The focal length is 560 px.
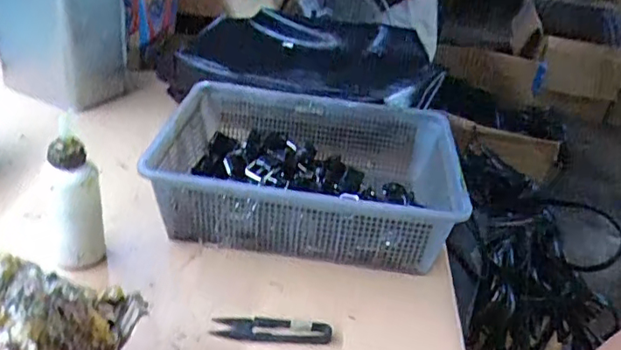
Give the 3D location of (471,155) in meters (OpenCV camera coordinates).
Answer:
(0.383, -0.047, 1.335)

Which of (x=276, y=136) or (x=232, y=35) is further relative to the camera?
(x=232, y=35)

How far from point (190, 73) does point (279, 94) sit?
5.95 inches

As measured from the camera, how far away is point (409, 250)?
0.535m

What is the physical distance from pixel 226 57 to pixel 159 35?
217 mm

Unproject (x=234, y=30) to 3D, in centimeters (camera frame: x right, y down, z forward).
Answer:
(-14.6, -28.0, 108.9)

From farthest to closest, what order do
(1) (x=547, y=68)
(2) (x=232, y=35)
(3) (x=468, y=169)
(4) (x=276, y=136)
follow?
(1) (x=547, y=68) > (3) (x=468, y=169) > (2) (x=232, y=35) > (4) (x=276, y=136)

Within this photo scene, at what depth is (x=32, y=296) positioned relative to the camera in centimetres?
31.3

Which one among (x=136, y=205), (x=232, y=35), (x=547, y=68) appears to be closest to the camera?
(x=136, y=205)

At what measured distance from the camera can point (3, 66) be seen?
32.20 inches

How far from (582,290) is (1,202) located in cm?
100.8

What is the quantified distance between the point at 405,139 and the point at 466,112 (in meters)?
2.279

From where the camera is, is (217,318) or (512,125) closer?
(217,318)

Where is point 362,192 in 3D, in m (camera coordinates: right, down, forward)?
(0.059, 0.019, 0.641)

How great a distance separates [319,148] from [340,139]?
0.030 m

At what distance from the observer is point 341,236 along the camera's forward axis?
52.9 cm

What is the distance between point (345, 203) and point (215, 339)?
6.17 inches

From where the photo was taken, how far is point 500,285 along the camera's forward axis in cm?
103.7

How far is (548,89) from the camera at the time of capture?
2.398 meters

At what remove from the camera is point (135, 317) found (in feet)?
1.210

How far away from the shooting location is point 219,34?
1126mm

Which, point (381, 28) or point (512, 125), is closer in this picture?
point (381, 28)

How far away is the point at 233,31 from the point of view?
3.592ft
